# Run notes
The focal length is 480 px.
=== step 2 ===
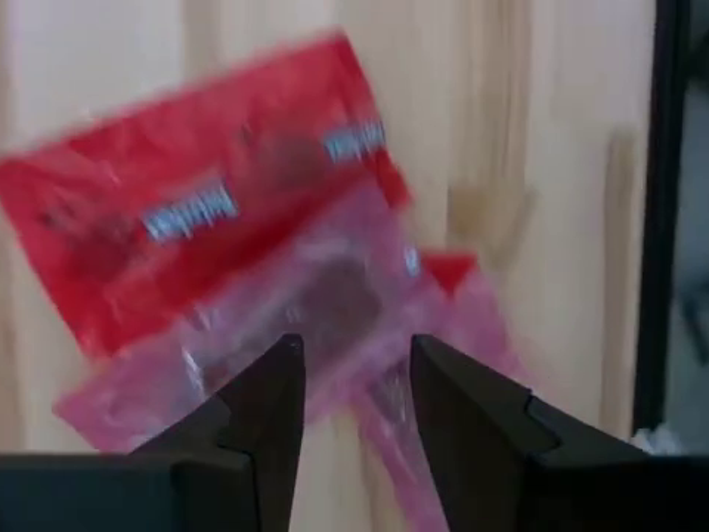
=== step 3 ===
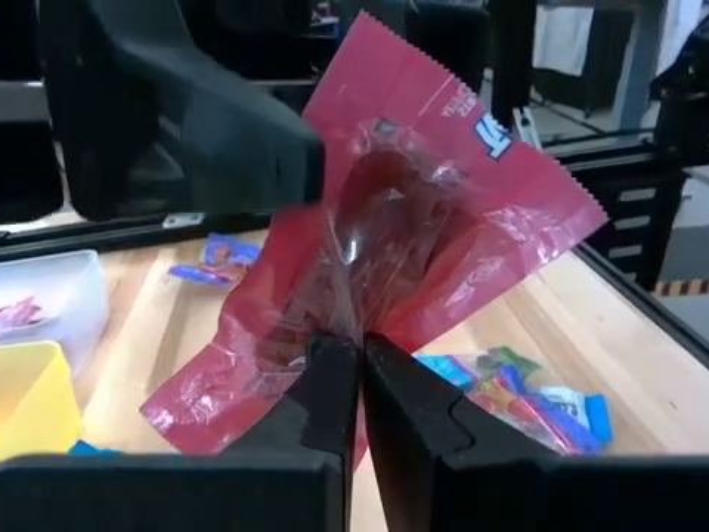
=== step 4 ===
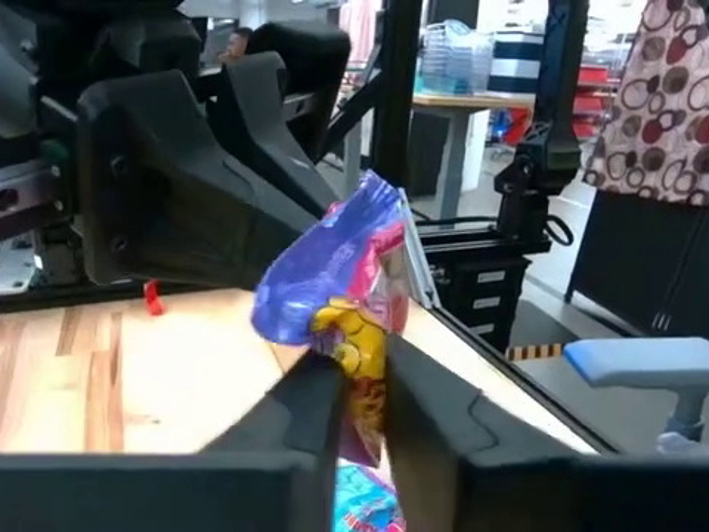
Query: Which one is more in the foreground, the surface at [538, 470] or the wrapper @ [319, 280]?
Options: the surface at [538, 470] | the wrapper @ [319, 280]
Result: the surface at [538, 470]
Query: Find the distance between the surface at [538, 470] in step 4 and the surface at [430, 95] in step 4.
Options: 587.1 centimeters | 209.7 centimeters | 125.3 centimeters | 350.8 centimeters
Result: 209.7 centimeters
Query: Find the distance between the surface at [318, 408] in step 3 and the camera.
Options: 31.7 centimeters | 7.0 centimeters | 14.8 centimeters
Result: 7.0 centimeters
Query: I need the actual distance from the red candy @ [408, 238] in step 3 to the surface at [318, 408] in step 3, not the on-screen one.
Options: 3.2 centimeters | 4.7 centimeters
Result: 4.7 centimeters
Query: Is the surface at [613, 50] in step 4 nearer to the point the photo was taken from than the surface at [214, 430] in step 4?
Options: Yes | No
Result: No
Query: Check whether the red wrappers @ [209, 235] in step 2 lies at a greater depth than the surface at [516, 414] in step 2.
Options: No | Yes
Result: Yes
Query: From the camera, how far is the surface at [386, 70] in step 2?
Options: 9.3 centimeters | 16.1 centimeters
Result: 16.1 centimeters
